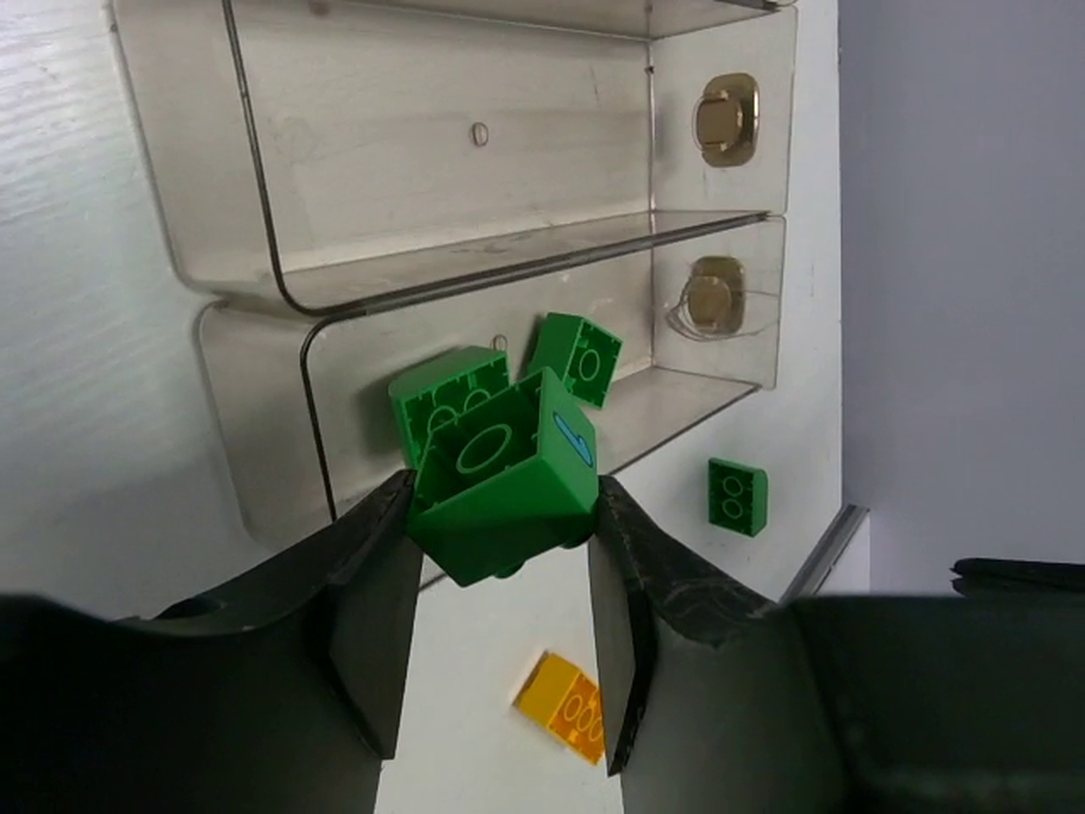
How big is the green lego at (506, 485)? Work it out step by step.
Real size: about 4.3 cm
Opposite edges: (413, 537), (594, 437)
Apparent size = sqrt((594 - 413)^2 + (537 - 437)^2) = 207 px
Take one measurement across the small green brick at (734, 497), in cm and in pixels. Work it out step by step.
Real size: about 3.6 cm
Opposite edges: (709, 497), (767, 497)
Apparent size = 767 - 709 = 58 px
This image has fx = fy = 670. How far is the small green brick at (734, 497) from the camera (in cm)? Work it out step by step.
Distance from the camera = focal length * real size / apparent size = 670 * 3.6 / 58 = 41.6 cm
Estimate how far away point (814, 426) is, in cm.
54.6
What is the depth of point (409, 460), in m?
0.215
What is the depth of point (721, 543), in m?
0.457
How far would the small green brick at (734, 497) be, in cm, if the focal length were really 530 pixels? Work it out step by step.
Distance from the camera = focal length * real size / apparent size = 530 * 3.6 / 58 = 32.9 cm
